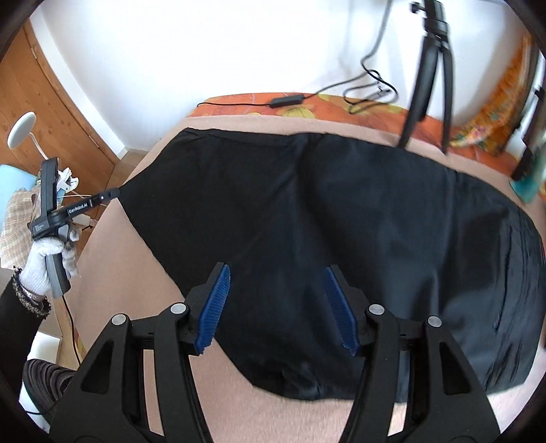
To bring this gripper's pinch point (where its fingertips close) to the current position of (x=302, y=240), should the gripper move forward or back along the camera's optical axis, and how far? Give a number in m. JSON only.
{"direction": "forward", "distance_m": 0.058}

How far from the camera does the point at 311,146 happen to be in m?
0.246

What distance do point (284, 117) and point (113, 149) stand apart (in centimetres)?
153.5

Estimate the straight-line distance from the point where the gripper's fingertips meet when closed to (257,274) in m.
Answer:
0.056

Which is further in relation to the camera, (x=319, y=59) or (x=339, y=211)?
(x=319, y=59)

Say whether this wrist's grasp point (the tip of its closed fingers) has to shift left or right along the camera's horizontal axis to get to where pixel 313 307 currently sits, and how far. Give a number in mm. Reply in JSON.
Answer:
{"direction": "right", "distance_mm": 30}

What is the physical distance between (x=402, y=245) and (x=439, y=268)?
0.044 meters

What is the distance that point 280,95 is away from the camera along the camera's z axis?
365mm

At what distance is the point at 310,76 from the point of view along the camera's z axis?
12.91 inches

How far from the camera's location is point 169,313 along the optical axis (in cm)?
6.8

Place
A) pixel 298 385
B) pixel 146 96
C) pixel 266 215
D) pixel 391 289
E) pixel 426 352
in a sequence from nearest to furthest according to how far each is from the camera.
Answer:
pixel 426 352
pixel 298 385
pixel 391 289
pixel 266 215
pixel 146 96

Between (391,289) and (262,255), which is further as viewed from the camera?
(262,255)

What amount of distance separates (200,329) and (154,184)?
304 millimetres

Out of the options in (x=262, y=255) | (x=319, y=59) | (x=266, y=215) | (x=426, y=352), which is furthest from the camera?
(x=319, y=59)

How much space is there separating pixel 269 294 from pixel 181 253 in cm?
11.3

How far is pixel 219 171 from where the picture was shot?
264 millimetres

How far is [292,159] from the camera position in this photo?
242 mm

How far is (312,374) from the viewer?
0.394 ft

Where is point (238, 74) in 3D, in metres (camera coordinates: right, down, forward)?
(-0.081, -0.317, 0.387)

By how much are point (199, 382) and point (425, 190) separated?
295mm

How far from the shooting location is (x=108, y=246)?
10.50 inches

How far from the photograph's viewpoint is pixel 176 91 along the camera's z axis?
51.2cm

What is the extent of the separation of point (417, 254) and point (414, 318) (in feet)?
0.186

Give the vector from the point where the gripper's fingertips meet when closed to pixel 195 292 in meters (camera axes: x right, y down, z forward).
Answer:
(-0.037, -0.001, -0.043)

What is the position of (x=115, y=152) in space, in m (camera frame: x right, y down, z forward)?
(-1.202, -0.479, 1.193)

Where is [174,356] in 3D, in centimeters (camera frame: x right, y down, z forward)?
(-3.1, 4.4, 4.8)

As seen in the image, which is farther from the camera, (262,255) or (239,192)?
(239,192)
